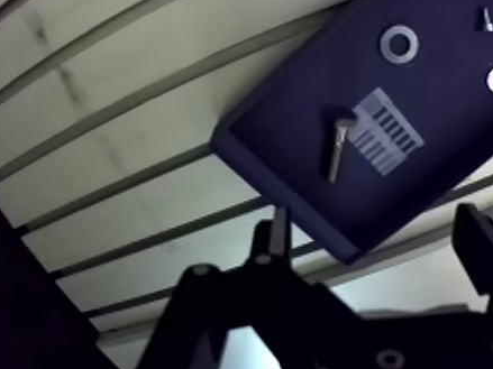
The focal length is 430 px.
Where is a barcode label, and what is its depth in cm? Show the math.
Position in the image: (390, 139)
Edge pixels: (358, 152), (401, 114)
Size in pixels = sqrt((401 - 358)**2 + (152 - 114)**2) = 57 px
Actual size ~ 3.6 cm
Depth = focal length * actual size / size in pixels = 430 * 3.6 / 57 = 27.2 cm
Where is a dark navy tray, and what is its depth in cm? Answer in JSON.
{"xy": [456, 117], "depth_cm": 26.4}
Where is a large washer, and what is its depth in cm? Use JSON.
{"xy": [398, 43], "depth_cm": 24.1}
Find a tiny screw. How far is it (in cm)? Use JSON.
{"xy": [486, 18], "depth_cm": 23.0}
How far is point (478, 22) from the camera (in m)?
0.237
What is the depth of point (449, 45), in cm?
24.3
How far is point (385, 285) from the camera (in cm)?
31.9
